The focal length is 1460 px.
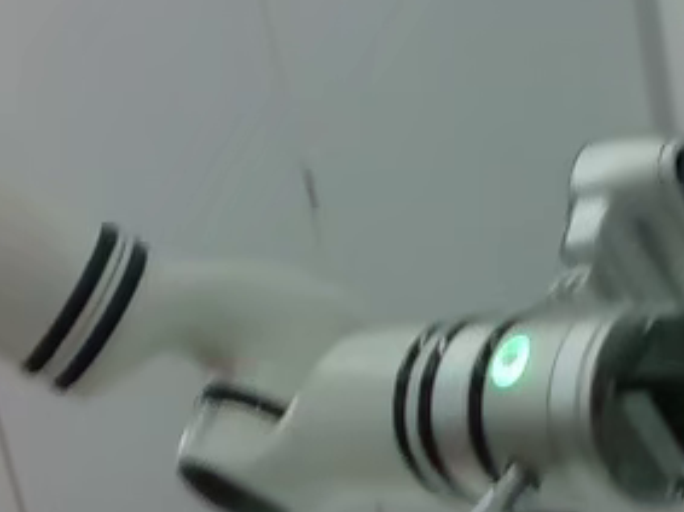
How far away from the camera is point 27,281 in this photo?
19.34 inches

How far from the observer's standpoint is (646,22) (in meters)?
1.418

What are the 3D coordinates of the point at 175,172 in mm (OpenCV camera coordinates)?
(-163, -81, 1469)

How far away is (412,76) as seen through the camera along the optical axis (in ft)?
4.724

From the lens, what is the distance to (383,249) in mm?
1471

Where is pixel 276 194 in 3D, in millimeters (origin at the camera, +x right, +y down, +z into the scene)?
(-64, -61, 1468)

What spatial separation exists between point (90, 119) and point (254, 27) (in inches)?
7.24

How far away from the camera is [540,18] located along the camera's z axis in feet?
4.665

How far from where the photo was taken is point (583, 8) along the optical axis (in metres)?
1.417

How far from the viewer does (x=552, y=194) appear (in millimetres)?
1449

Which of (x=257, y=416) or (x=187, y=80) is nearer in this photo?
(x=257, y=416)

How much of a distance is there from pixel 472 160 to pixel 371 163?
0.101 m

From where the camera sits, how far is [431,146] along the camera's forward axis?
4.757ft

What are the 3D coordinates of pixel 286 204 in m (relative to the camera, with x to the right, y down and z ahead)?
(-0.055, -0.051, 1.469)

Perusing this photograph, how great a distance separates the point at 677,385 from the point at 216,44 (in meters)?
1.087

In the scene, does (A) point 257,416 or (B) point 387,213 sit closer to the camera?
(A) point 257,416

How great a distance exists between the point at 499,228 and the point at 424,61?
180mm

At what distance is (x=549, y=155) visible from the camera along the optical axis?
1443 millimetres

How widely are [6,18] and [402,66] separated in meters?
0.378

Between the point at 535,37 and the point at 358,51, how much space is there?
6.77 inches
